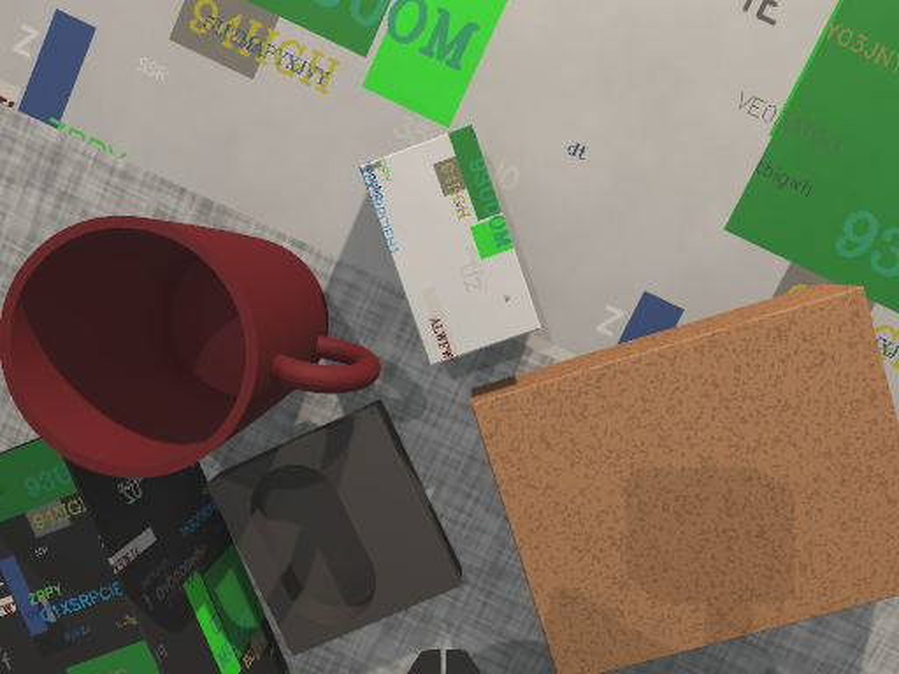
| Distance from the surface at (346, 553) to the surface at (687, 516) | 16.0 cm |
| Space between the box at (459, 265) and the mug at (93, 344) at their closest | 1.9 cm |
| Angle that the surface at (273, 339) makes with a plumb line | 0° |
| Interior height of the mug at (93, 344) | 10.8 cm |
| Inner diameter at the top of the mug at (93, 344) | 7.7 cm |
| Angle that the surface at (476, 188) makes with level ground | 0° |
